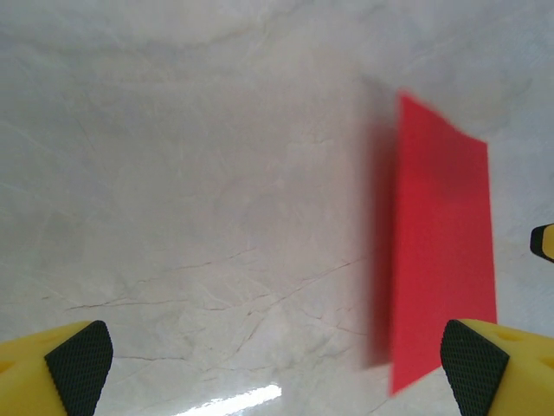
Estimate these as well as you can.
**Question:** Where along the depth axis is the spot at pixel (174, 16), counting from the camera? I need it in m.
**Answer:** The distance between the lens and the spot at pixel (174, 16) is 0.167 meters.

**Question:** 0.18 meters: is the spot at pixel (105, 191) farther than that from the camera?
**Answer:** nope

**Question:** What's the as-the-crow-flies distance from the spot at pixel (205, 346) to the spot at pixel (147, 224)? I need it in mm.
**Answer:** The spot at pixel (147, 224) lies at a distance from the spot at pixel (205, 346) of about 65 millimeters.

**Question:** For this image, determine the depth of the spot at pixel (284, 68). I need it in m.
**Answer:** The camera sees the spot at pixel (284, 68) at a depth of 0.203 meters.

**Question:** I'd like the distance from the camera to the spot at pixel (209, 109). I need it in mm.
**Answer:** The spot at pixel (209, 109) appears at a camera distance of 174 millimeters.

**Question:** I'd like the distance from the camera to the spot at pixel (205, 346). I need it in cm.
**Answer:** The spot at pixel (205, 346) is at a depth of 16.4 centimeters.

